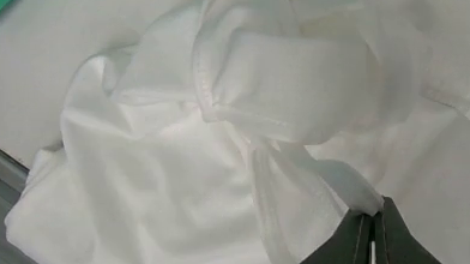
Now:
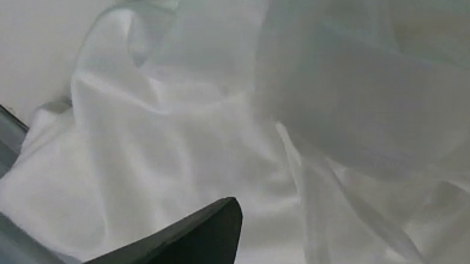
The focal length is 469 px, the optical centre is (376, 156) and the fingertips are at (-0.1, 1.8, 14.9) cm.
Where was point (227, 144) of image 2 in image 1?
[193, 157]
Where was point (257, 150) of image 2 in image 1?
[219, 159]
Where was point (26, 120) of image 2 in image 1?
[29, 163]
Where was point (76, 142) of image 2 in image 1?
[68, 172]
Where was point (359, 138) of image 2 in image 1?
[276, 113]
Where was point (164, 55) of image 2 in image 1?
[126, 82]
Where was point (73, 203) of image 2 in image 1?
[68, 224]
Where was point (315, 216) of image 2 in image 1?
[266, 202]
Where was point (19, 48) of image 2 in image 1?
[21, 104]
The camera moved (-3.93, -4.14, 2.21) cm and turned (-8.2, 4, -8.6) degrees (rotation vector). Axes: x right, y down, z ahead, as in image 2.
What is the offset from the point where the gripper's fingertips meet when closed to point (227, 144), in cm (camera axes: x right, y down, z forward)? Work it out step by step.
In image 1: (193, 157)
Lens distortion: small
Corrected for the turn = (193, 157) rotated by (8.2, -4, 8.6) degrees = (158, 57)
Parallax in y = 57 − 144 = -87 px
Pixels from centre = 57 − 156 = -99 px
Depth = (focal length × move down − pixels from centre × move ahead) ÷ parallax = (469 × (-4.14) − (-99) × 2.21) ÷ (-87) = (-1941.66 − (-218.79)) ÷ (-87) = -1722.87 ÷ (-87) = 19.8 cm
Right of the camera = (x − centre x) × depth ÷ focal length = (227 − 376) × 19.8 ÷ 469 = -6.3 cm
Down from the camera = (y − centre y) × depth ÷ focal length = (144 − 156) × 19.8 ÷ 469 = -0.5 cm
From the fingertips = (right, down, depth) − fingertips = (-6.3, -0.5, 19.8) − (-0.1, 1.8, 14.9) = (-6.2, -2.3, 4.9) cm
Between the fingers? no
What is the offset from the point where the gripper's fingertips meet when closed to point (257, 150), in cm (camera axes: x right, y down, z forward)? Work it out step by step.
In image 1: (219, 159)
Lens distortion: small
Corrected for the turn = (219, 159) rotated by (8.2, -4, 8.6) degrees = (186, 64)
Parallax in y = 64 − 150 = -86 px
Pixels from centre = 64 − 156 = -92 px
Depth = (focal length × move down − pixels from centre × move ahead) ÷ parallax = (469 × (-4.14) − (-92) × 2.21) ÷ (-86) = (-1941.66 − (-203.32)) ÷ (-86) = -1738.34 ÷ (-86) = 20.2 cm
Right of the camera = (x − centre x) × depth ÷ focal length = (257 − 376) × 20.2 ÷ 469 = -5.1 cm
Down from the camera = (y − centre y) × depth ÷ focal length = (150 − 156) × 20.2 ÷ 469 = -0.3 cm
From the fingertips = (right, down, depth) − fingertips = (-5.1, -0.3, 20.2) − (-0.1, 1.8, 14.9) = (-5.0, -2.1, 5.3) cm
Between the fingers? no
